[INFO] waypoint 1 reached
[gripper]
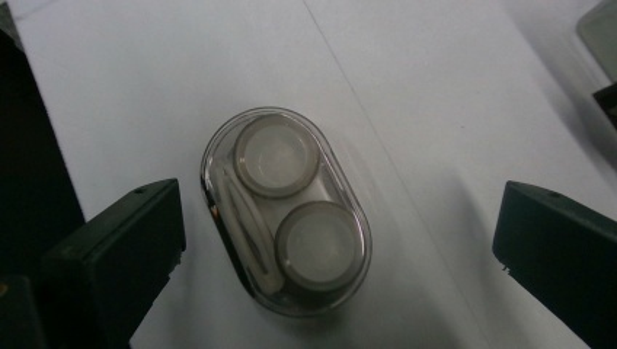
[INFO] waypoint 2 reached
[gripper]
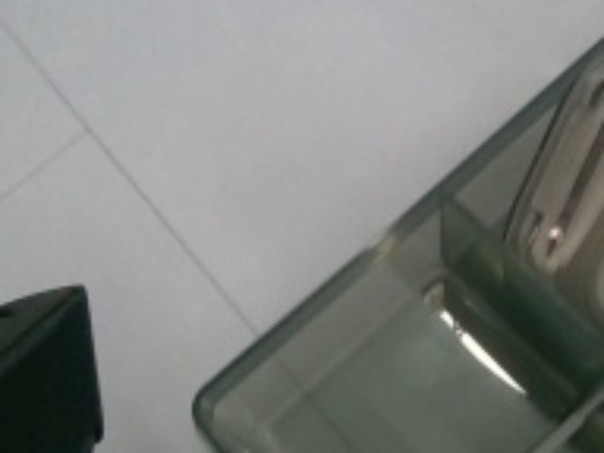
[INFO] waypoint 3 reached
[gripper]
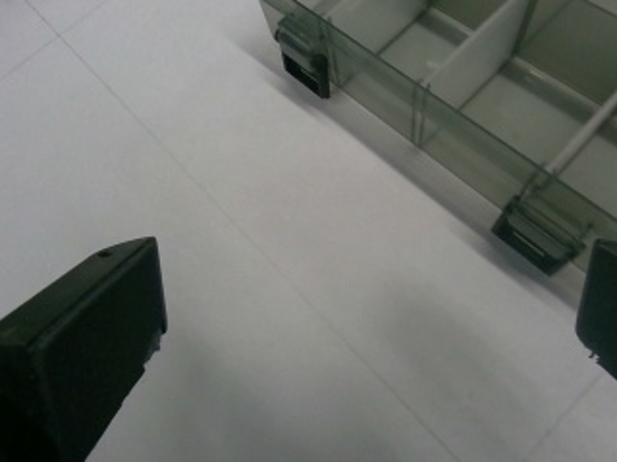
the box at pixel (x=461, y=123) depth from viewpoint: 13.4 cm
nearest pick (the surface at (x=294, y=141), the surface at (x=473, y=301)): the surface at (x=473, y=301)
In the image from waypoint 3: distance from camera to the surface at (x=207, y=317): 17.1 cm
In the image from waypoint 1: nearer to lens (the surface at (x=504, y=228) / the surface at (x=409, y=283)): the surface at (x=504, y=228)
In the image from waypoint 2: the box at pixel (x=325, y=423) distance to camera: 16.0 cm
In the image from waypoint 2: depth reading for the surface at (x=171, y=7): 22.3 cm
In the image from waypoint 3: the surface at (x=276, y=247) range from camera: 17.5 cm
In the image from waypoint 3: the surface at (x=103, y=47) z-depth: 23.5 cm
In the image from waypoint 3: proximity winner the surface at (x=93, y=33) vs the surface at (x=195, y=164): the surface at (x=195, y=164)
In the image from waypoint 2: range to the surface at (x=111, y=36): 22.4 cm
